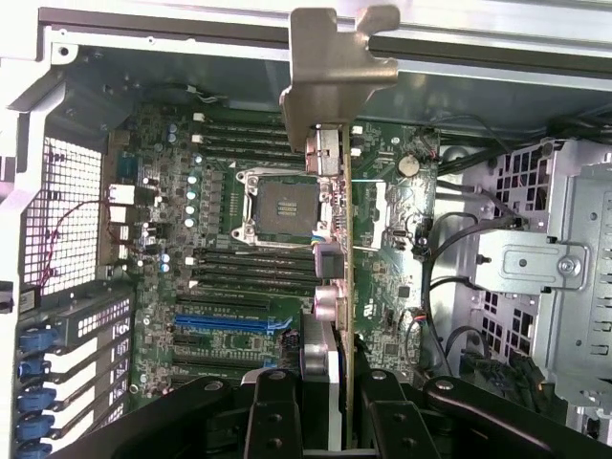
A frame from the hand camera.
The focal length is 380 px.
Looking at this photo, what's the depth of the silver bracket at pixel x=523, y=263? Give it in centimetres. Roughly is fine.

29cm

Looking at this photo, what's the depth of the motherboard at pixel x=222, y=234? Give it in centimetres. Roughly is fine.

36cm

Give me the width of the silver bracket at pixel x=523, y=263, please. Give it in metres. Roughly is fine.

0.05m

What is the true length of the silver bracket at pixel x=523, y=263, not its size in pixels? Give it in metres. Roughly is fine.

0.08m

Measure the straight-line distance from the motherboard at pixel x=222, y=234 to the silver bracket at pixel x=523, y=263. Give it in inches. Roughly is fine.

10in

